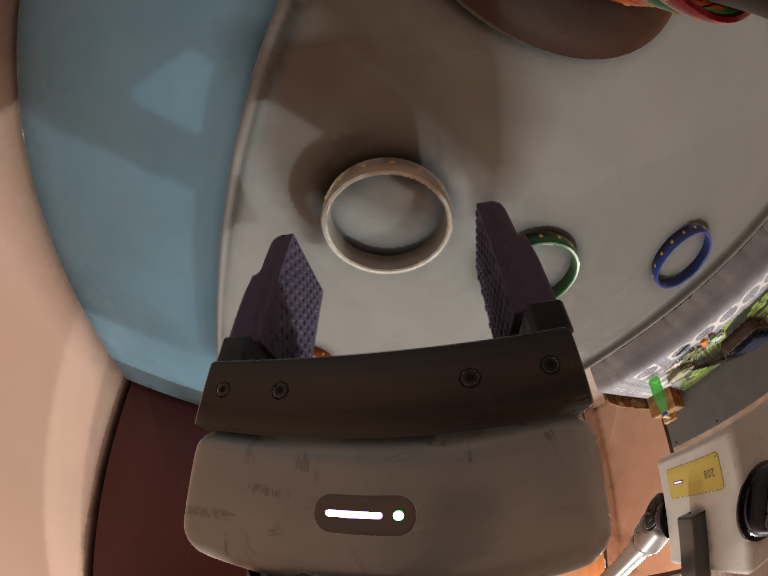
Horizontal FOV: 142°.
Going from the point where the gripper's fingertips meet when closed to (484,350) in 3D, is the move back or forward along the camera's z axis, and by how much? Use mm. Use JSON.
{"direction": "back", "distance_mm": 66}

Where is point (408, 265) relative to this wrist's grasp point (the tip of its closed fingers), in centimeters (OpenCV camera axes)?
(1.0, 0.4, 2.5)

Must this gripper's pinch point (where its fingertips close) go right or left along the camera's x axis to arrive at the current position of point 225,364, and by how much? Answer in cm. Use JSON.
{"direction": "left", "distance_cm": 4.6}

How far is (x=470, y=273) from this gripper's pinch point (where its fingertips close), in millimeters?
65

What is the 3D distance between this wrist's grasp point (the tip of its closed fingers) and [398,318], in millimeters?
85

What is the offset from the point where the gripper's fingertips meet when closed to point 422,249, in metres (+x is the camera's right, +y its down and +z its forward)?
(0.017, -0.004, 0.026)

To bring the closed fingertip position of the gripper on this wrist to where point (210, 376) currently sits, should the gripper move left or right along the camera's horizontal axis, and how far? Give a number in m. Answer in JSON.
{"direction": "left", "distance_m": 0.050}

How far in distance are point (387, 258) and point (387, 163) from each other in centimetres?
5.7

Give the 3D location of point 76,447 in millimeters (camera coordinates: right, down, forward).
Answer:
(-390, 202, 214)

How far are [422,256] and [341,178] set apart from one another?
57 millimetres

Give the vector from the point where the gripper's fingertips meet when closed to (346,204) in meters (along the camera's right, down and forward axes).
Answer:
(-0.020, -0.023, 0.010)

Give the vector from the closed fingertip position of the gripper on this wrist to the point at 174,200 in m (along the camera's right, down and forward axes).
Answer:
(-0.118, -0.033, 0.009)

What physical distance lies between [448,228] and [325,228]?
5.5cm

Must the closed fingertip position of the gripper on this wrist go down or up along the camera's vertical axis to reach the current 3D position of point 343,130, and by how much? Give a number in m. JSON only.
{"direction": "up", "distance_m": 0.047}

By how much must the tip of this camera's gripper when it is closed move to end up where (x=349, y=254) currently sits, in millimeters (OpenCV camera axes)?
(-20, -1, 23)

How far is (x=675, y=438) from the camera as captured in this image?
4.667 ft

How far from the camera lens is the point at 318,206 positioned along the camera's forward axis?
0.461ft

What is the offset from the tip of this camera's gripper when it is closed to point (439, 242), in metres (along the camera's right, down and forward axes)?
(0.024, -0.006, 0.015)

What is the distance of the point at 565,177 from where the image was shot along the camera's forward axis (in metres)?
0.12

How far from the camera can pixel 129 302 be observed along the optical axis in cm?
21.0
